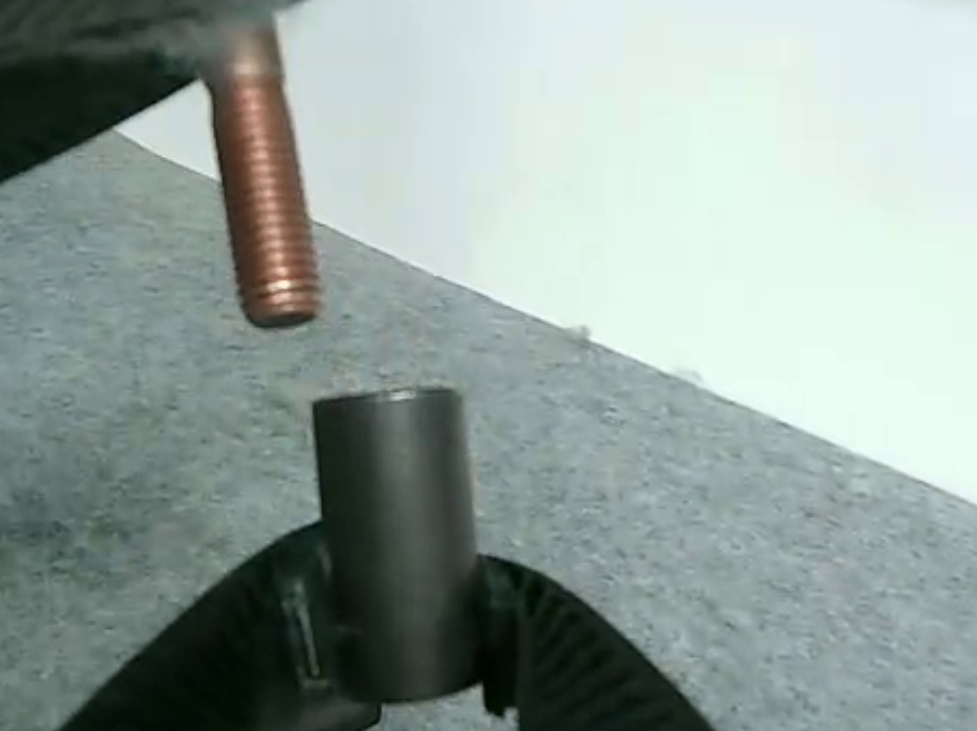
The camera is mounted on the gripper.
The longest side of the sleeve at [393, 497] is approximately 38 millimetres.
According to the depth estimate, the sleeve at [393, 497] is 124 millimetres from the camera.
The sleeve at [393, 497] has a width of 19 millimetres.
